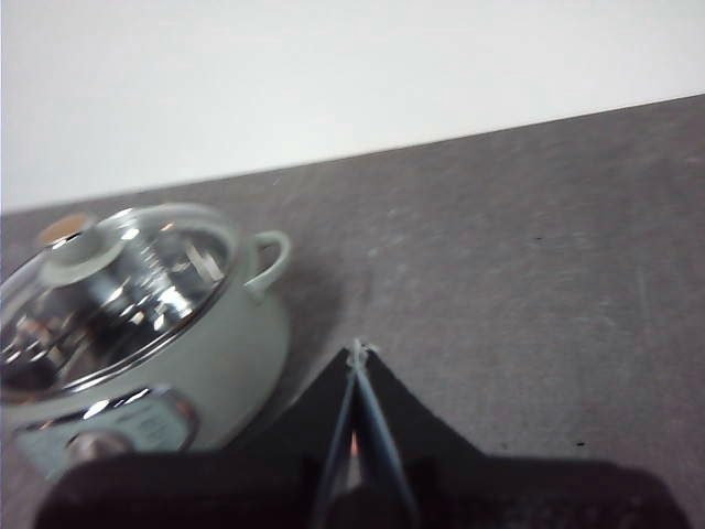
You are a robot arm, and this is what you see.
Which direction and how far sideways to align the fingertips with the pot seen at (221, 353)?
Answer: left by 10.4 centimetres
From the fingertips, how far forward (along the gripper axis) is the pot seen at (221, 353)?
Answer: 20.8 centimetres
